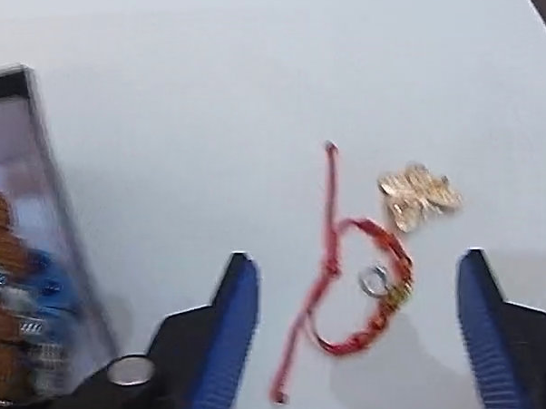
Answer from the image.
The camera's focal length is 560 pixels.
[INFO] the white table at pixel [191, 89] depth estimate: 0.242 m
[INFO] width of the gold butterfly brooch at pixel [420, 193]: 0.027 m
